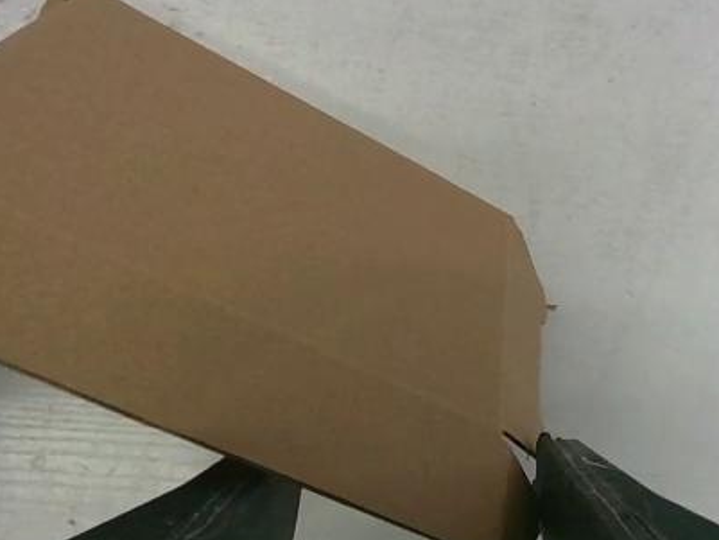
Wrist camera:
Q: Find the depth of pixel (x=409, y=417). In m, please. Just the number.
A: 0.138
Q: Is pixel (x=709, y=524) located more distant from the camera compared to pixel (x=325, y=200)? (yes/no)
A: No.
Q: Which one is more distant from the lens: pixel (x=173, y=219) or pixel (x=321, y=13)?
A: pixel (x=321, y=13)
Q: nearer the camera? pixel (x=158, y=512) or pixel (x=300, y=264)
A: pixel (x=158, y=512)
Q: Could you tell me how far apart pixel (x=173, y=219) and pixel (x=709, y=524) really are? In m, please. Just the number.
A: 0.111
